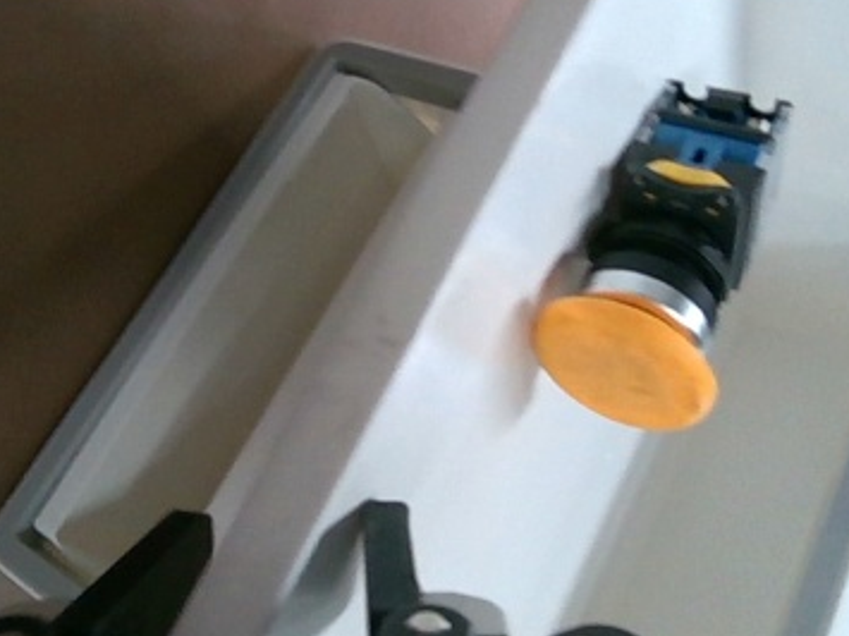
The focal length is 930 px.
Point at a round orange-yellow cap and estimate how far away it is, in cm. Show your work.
Location: (613, 355)
Edges: (538, 315), (713, 403)
Size in the image = sqrt((713 - 538)^2 + (403 - 315)^2) = 196 px
Physical size: about 4.2 cm
Distance from the camera = focal length * physical size / size in the image = 930 * 4.2 / 196 = 19.9 cm
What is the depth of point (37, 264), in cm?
36.1
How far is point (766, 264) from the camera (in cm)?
37.3
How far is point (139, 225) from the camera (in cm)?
40.3
